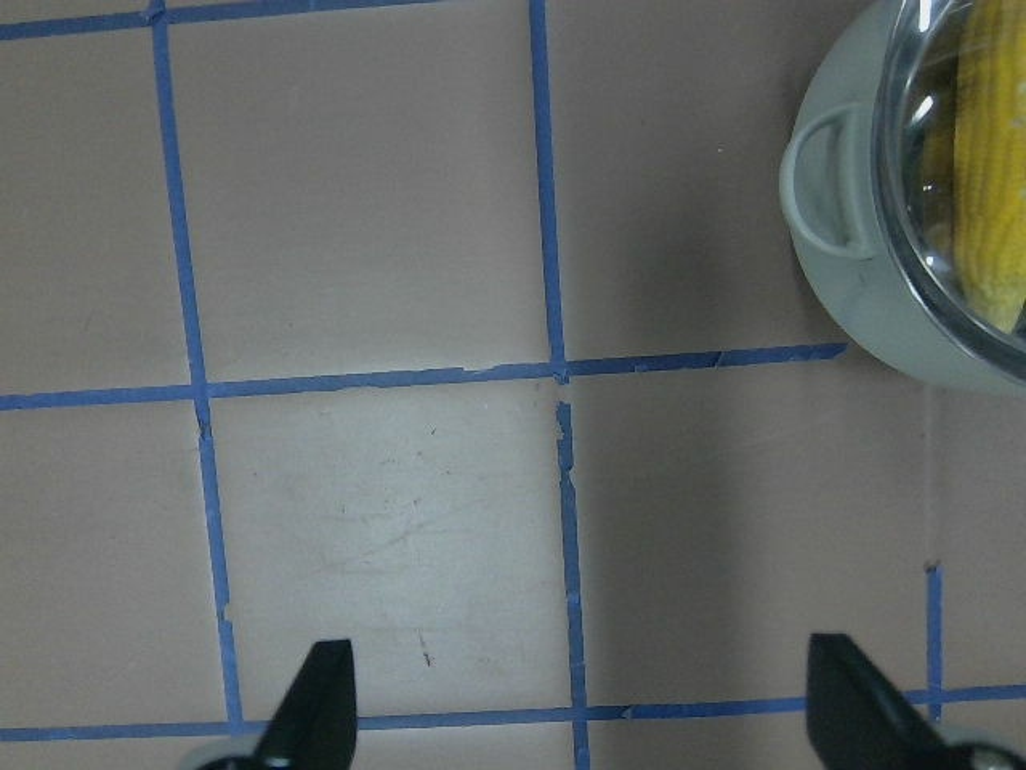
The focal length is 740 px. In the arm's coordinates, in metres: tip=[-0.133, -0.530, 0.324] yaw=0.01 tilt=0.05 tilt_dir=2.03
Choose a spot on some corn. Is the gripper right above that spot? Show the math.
Corn: pixel (991, 52)
Going straight down, the gripper lands at: (552, 442)
Gap right in the picture ≈ 0.225 m
Gap up in the picture ≈ 0.207 m
Picture right, in the arm's axes = (cos(yaw), sin(yaw)) = (cos(0.01), sin(0.01)) = (1.000, 0.010)
Picture up, in the arm's axes = (-sin(yaw), cos(yaw)) = (-0.010, 1.000)
Move = gap right × picture right + gap up × picture up = 0.225 × (1.000, 0.010) + 0.207 × (-0.010, 1.000) = (0.223, 0.209) m
Goal = tip + move = (-0.133, -0.530) + (0.223, 0.209) = (0.090, -0.321) m
Distance to move = √(0.223² + 0.209²) = 0.306 m
Lined up (within 0.02 m)? 0.306 ≥ 0.02, so no
